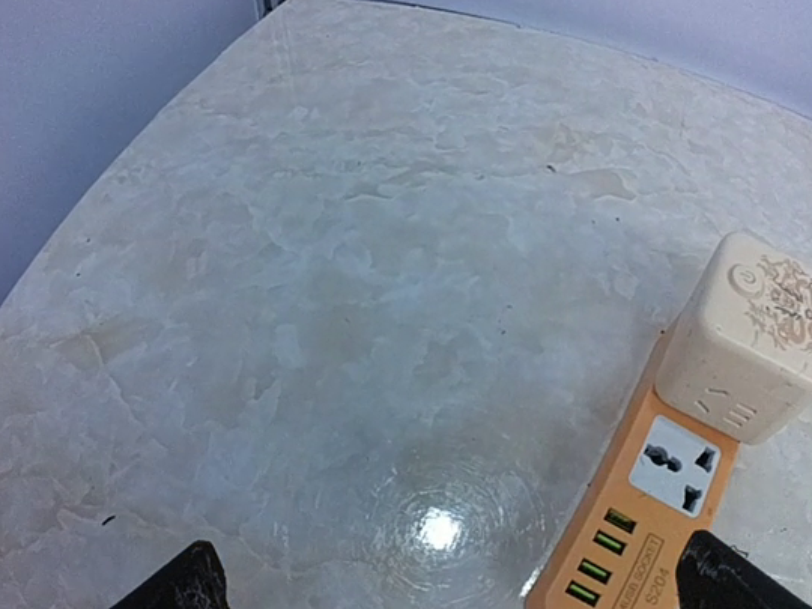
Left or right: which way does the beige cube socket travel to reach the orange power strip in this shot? left
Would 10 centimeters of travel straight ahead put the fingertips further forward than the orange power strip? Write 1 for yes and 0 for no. 1
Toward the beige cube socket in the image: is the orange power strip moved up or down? up
